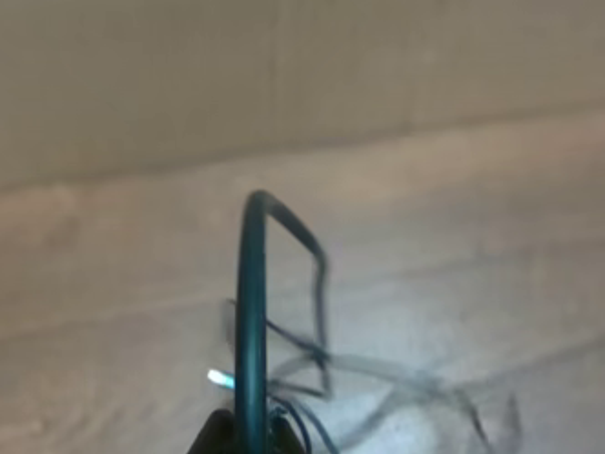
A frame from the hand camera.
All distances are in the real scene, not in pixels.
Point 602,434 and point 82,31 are 55.9 cm apart.
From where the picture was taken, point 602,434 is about 52.9 cm away.
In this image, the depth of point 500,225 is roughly 62.3 cm.
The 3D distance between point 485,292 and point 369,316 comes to 11.7 cm.
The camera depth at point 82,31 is 47.8 cm.
